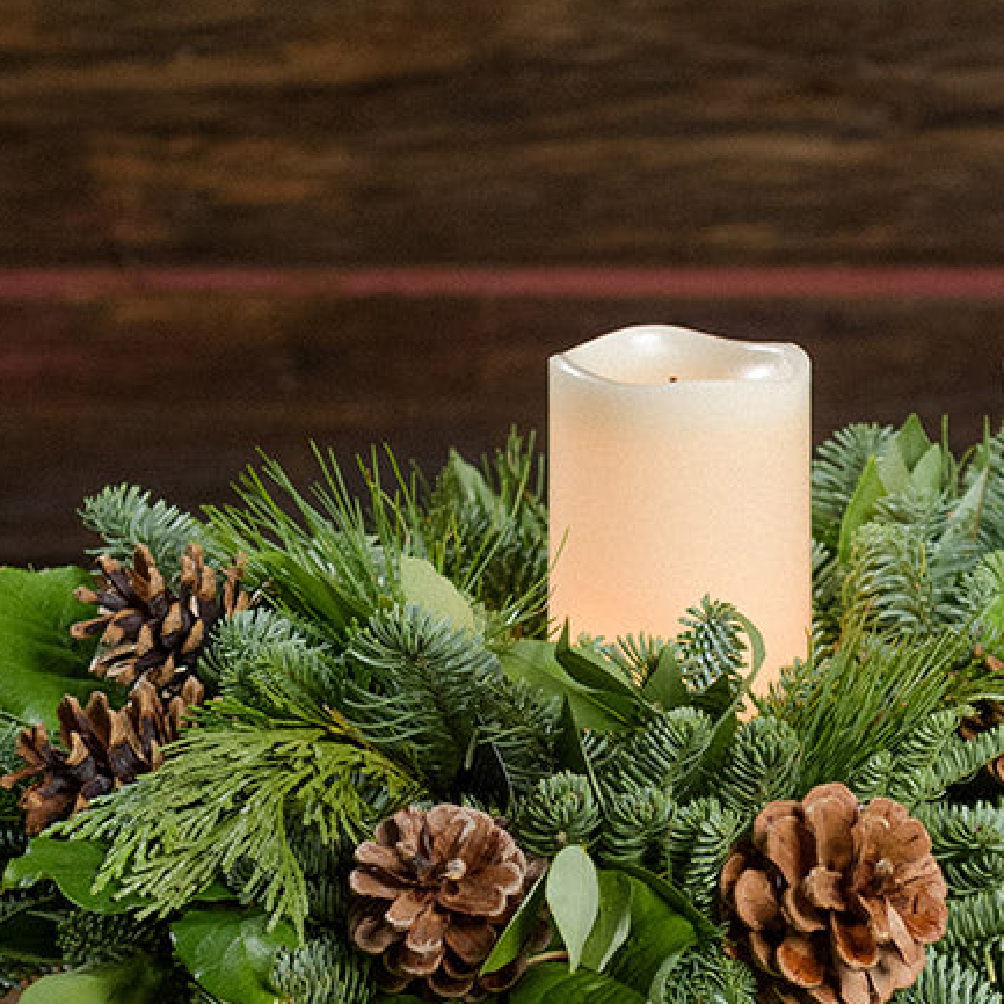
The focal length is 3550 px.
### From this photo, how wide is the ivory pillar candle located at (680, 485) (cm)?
7.6cm.

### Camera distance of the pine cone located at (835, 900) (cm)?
97.9cm.

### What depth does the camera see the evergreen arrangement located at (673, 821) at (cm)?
99.5cm.

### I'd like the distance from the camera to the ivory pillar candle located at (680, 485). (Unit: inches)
41.2in.

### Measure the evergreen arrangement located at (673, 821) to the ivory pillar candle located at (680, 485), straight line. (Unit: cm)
11.1cm.

